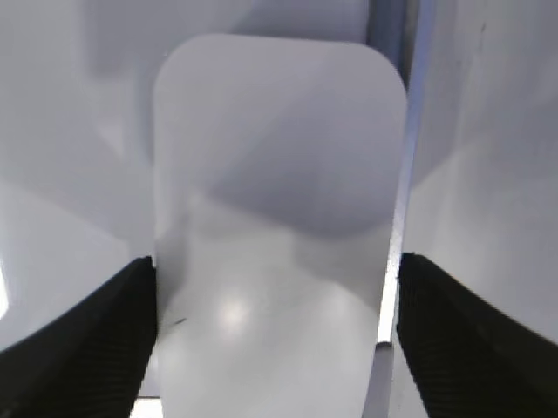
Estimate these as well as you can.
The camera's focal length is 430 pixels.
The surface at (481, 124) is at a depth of 14.2 centimeters.
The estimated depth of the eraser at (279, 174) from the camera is 10.8 centimeters.
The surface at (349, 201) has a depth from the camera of 11.1 centimeters.
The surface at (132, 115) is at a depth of 13.5 centimeters.
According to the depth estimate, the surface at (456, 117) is 14.1 centimeters from the camera.
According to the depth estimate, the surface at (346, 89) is 10.5 centimeters from the camera.
